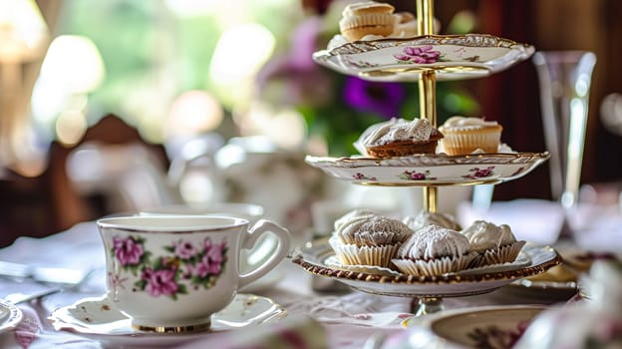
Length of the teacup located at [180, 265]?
around 137 mm
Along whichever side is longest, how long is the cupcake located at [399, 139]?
around 69 mm
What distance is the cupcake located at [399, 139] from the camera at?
around 966 mm
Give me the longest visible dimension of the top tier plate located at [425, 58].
around 178 mm
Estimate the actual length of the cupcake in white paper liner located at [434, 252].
around 59 mm
